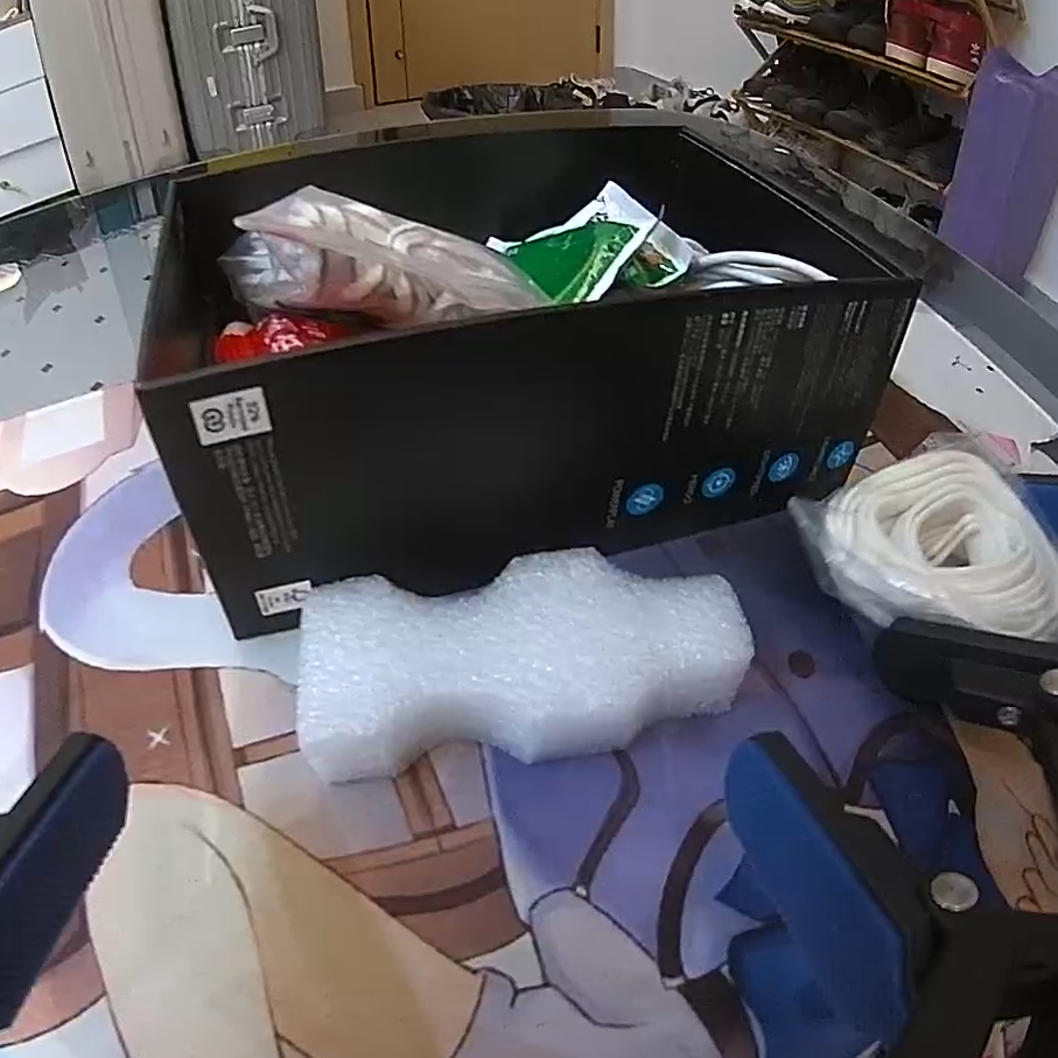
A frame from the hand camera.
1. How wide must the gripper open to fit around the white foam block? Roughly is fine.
~4 cm.
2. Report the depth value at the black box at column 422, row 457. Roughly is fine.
~14 cm.
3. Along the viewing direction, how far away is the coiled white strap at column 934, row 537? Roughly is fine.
~15 cm.
